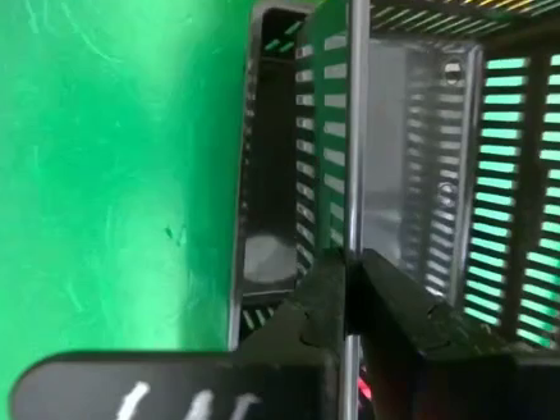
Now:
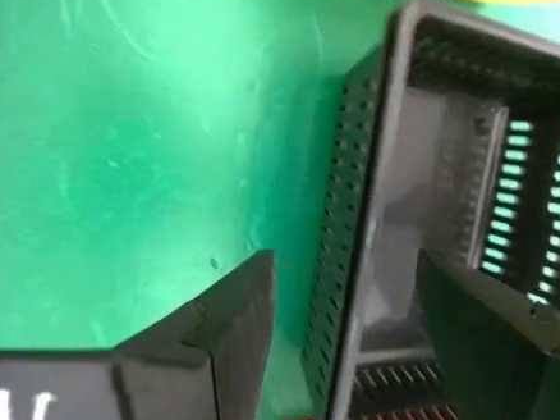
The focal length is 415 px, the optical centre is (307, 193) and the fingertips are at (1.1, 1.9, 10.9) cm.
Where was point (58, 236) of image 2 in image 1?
[34, 210]
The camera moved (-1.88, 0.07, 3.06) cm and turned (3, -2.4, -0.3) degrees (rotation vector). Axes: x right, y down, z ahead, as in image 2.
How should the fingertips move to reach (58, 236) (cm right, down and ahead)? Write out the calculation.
Match in image 1: (34, 210)
Lens distortion: small
With the camera's turn undone = (34, 210) rotated by (-3, 2.4, 0.3) degrees = (57, 230)
Parallax in y = 230 − 236 = -6 px, too small to triangulate
Estimated depth ≈ 13.9 cm
Right of the camera = (x − centre x) × depth / focal length = (58 − 307) × 13.9 / 415 = -8.3 cm
Down from the camera = (y − centre y) × depth / focal length = (236 − 193) × 13.9 / 415 = 1.4 cm
From the fingertips = (right, down, depth) − fingertips = (-8.3, 1.4, 13.9) − (1.1, 1.9, 10.9) = (-9.4, -0.5, 3.0) cm
Would closing now pinch that exact spot? no
